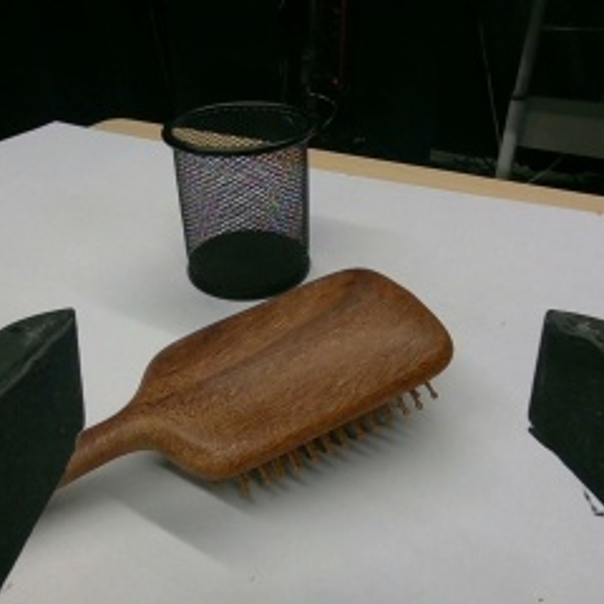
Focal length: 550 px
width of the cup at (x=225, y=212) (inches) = 3.0
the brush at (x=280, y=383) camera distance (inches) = 8.4
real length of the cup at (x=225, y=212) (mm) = 125
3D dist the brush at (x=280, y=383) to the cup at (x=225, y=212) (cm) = 12.8
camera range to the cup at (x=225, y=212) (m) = 0.308
